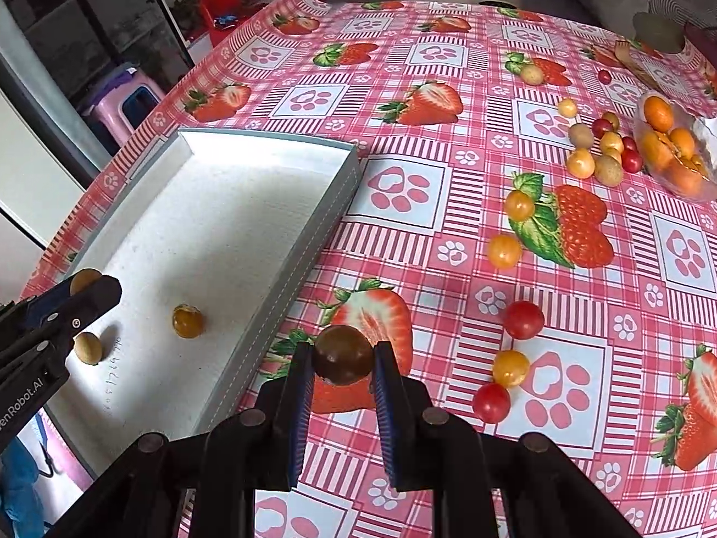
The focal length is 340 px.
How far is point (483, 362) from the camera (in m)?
0.172
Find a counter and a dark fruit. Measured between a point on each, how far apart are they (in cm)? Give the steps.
Counter: at (624, 278), depth: about 17.1 cm
Dark fruit: at (343, 353), depth: about 11.4 cm
Gap in the image plane: about 19.5 cm
Depth gap = 17.1 - 11.4 = 5.7 cm
Total distance = sqrt(gap in the image plane^2 + depth gap^2) = sqrt(19.5^2 + 5.7^2) = 20.3 cm
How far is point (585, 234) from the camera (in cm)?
19.4
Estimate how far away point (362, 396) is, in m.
0.178
